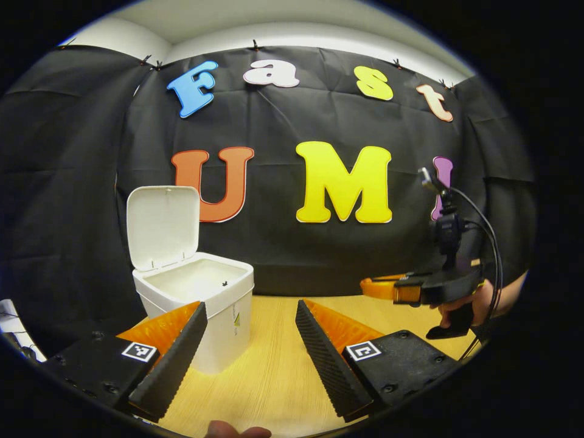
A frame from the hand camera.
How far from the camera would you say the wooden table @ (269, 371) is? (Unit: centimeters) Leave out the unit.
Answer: 32.2
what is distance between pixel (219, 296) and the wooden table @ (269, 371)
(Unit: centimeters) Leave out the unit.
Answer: 28.0
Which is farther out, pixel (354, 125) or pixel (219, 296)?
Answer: pixel (354, 125)
